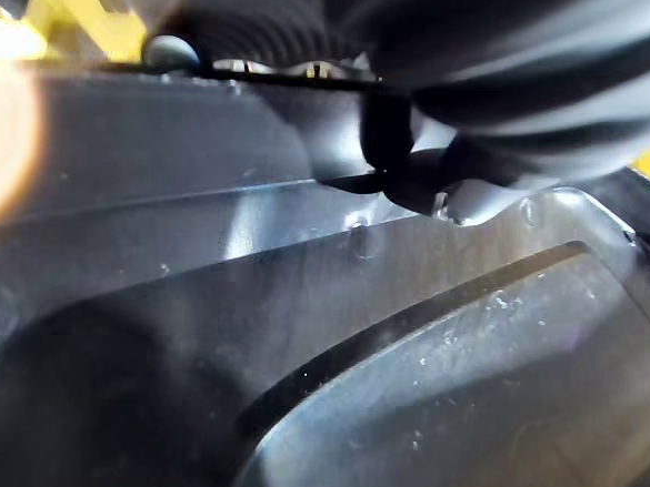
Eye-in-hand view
Measured from the camera, the surface at [546, 346] is 12.6 cm away.
Of the surface at [293, 432] and the surface at [595, 296], the one sitting further away is the surface at [595, 296].
The depth at the glossy held housing near [336, 347] is 10.8 cm.
A straight line from the glossy held housing near [336, 347] to the surface at [391, 356] would be 1.9 cm long.
Looking through the camera, the surface at [417, 256] is about 13.1 cm away.
Along the camera's viewing axis, the surface at [431, 283] is 12.7 cm out.
